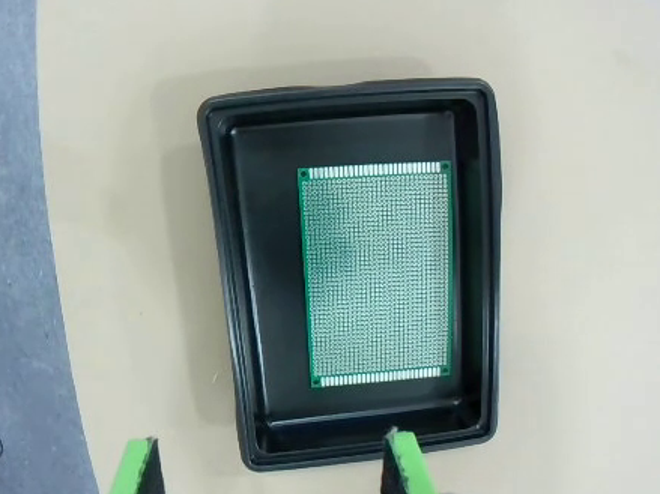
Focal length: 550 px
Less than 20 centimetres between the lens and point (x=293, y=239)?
no
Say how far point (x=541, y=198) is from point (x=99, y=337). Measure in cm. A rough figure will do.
about 26 centimetres
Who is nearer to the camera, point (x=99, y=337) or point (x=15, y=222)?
point (x=99, y=337)
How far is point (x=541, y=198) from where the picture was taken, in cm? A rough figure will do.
about 29 centimetres
